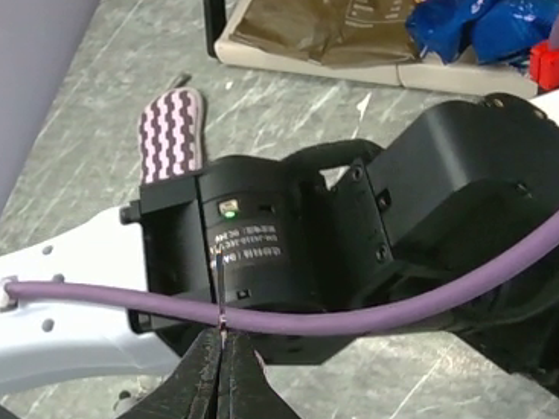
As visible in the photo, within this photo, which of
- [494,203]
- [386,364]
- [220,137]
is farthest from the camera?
[220,137]

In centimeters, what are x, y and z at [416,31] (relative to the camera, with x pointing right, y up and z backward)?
(10.2, 13.3, -47.1)

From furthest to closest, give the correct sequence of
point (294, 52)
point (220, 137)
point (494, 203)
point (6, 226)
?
point (6, 226) > point (220, 137) > point (294, 52) > point (494, 203)

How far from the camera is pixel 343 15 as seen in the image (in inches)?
22.49

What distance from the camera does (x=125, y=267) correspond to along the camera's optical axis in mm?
226

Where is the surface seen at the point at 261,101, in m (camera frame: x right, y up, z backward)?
(-0.020, 0.113, -0.650)

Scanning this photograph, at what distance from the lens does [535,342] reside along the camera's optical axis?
0.31 m

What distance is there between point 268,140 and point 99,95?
31.3 centimetres

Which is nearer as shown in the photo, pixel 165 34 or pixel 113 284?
pixel 113 284

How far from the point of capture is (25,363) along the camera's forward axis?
0.23 metres

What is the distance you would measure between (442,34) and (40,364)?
13.68 inches

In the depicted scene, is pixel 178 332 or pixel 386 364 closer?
pixel 178 332

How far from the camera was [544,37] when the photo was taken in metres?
0.40

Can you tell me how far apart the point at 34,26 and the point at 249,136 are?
0.44m

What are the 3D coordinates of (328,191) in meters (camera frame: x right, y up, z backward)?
(0.021, 0.007, -0.264)

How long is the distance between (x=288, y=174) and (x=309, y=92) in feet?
1.25

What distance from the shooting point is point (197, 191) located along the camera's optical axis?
9.44 inches

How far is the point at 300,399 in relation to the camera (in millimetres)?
485

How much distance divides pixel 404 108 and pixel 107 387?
0.40m

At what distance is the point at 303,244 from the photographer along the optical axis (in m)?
0.23

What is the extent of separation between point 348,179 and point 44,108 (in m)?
0.76

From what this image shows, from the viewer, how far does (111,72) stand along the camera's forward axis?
2.686ft

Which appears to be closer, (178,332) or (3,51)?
(178,332)
